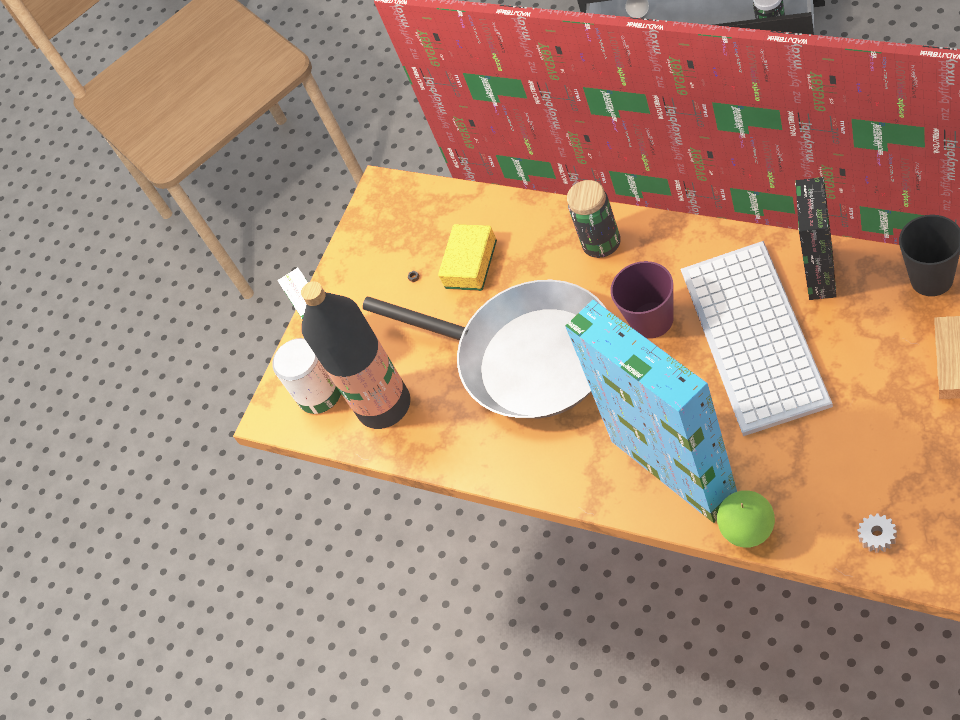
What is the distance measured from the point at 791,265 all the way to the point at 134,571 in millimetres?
1699

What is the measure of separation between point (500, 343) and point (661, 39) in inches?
20.90

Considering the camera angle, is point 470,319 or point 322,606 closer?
point 470,319

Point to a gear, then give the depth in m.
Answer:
(877, 526), 1.972 m

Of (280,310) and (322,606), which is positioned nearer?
(322,606)

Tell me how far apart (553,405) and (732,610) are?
0.852m

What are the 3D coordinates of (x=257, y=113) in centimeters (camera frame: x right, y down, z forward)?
(-48.2, -53.4, 326.2)

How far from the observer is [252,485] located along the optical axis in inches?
130.02

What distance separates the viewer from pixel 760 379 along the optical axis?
212.8cm

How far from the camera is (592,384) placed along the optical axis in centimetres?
201.0

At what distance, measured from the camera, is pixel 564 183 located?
276.7cm

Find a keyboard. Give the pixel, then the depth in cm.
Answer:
[755,339], 216.8 cm

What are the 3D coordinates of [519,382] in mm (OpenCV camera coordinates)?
(59, 34, 2249)

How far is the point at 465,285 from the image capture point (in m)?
2.358

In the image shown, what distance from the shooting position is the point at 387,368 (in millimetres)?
2196

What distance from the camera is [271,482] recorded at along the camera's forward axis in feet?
10.805

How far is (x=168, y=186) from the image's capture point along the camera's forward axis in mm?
3227

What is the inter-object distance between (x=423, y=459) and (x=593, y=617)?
0.842 m

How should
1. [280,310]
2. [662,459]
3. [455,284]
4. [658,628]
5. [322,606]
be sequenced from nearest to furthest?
[662,459] → [455,284] → [658,628] → [322,606] → [280,310]
